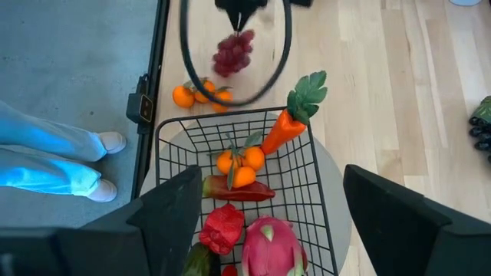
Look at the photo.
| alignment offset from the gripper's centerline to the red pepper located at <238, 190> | left by 2.0 cm, down by 17.4 cm |
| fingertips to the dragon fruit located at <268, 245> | 26.5 cm |
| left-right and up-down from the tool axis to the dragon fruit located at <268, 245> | right by 2.1 cm, down by 20.1 cm |
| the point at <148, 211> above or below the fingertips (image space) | below |
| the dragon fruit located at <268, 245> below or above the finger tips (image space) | below |
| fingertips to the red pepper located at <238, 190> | 32.1 cm |
